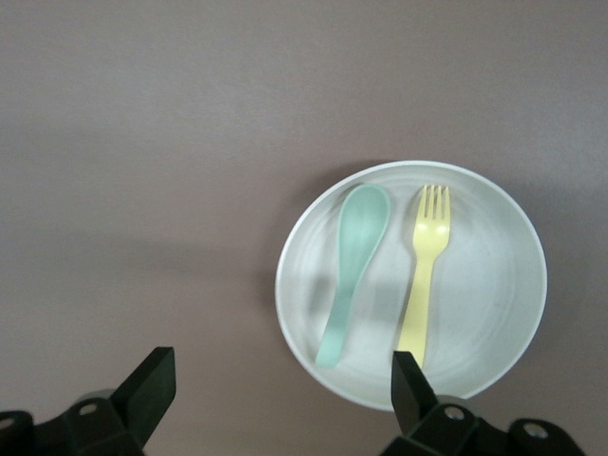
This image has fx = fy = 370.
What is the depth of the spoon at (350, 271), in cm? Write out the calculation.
True size ≈ 14.9 cm
Opposite edges: (326, 367), (372, 184)
Apparent size = sqrt((372 - 326)^2 + (367 - 184)^2) = 189 px
Depth = focal length * true size / apparent size = 370 * 14.9 / 189 = 29.2 cm
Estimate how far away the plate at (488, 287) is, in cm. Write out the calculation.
True size ≈ 19.8 cm
Opposite edges: (276, 304), (545, 262)
Apparent size = sqrt((545 - 276)^2 + (304 - 262)^2) = 272 px
Depth = focal length * true size / apparent size = 370 * 19.8 / 272 = 26.9 cm
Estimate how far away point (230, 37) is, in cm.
26.6
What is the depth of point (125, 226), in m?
0.302
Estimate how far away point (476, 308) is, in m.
0.300
